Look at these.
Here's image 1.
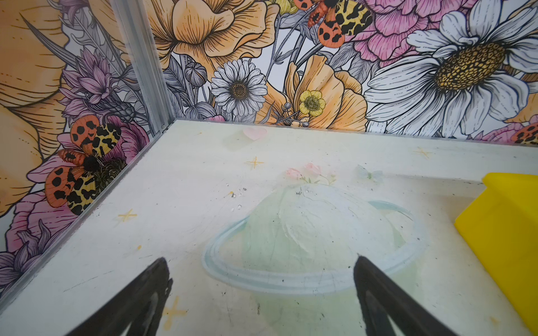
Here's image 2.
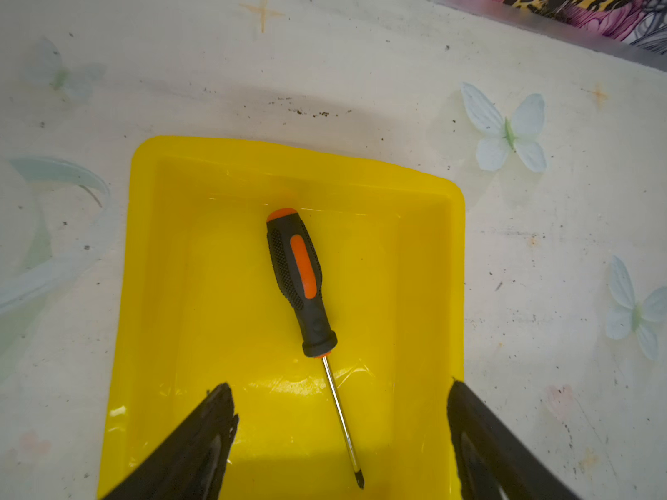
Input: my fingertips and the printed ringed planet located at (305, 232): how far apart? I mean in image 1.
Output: 15.7 cm
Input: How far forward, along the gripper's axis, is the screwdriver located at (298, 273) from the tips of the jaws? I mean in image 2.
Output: 9.8 cm
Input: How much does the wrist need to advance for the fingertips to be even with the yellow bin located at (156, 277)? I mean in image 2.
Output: 5.5 cm
